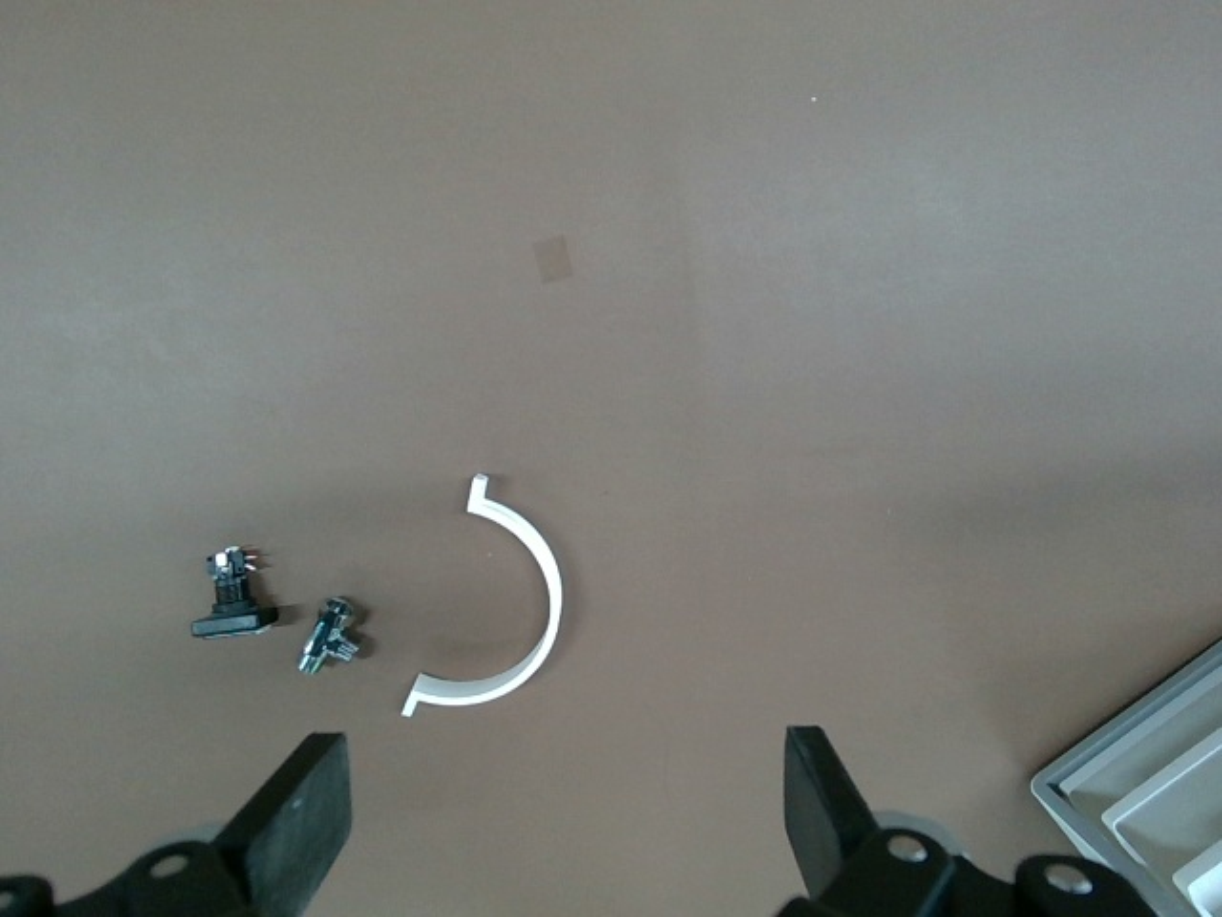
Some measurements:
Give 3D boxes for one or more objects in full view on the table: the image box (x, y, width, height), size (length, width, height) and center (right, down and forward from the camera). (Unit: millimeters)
small metal connector: [191, 546, 88, 92], [63, 57, 27], [-282, 98, 549] mm
small metal connector: [298, 596, 61, 78], [59, 35, 17], [-210, 137, 562] mm

